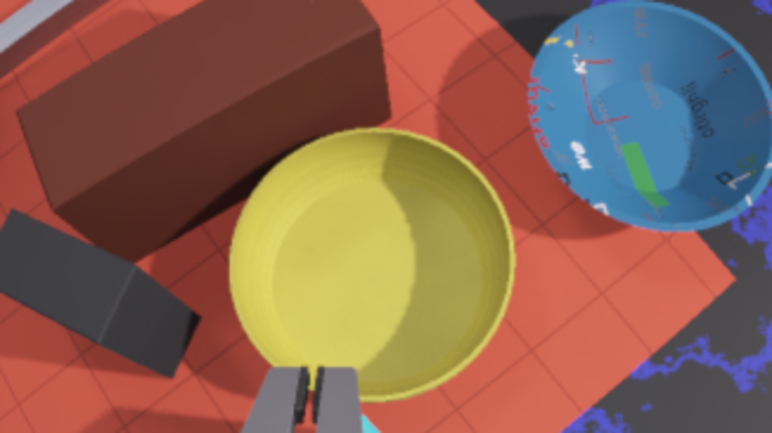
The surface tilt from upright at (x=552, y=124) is 43°.
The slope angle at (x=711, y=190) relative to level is 45°.
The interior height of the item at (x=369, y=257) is 2.5cm.
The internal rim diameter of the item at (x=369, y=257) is 9.6cm.
